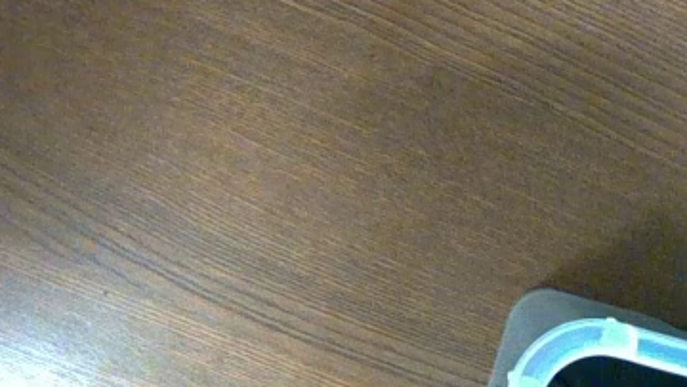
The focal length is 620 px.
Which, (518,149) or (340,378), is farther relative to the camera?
(340,378)

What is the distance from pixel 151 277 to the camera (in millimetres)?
352

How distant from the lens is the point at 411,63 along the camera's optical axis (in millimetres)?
322

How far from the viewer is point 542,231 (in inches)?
12.52

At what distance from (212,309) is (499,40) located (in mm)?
209

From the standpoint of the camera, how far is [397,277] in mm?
332

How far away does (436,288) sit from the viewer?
32.9 cm

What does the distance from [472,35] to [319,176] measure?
0.107 metres

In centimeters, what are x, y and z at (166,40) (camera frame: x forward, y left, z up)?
(34.0, 8.8, 7.8)

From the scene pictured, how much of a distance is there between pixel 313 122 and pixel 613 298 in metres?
0.185

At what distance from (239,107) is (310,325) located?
121 mm

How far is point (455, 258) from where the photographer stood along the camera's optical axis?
1.071ft

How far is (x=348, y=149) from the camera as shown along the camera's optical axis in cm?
33.0

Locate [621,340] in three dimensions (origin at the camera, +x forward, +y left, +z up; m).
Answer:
(0.184, -0.088, -0.047)

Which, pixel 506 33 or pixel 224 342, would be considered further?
pixel 224 342

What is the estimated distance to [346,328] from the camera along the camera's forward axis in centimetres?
33.8

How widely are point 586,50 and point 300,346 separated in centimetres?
21.9

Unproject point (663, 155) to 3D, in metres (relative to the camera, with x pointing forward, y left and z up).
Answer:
(0.305, -0.167, 0.021)

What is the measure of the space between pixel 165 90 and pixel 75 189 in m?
0.073

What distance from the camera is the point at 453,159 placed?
1.058 ft

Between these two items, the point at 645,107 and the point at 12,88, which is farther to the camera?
the point at 12,88
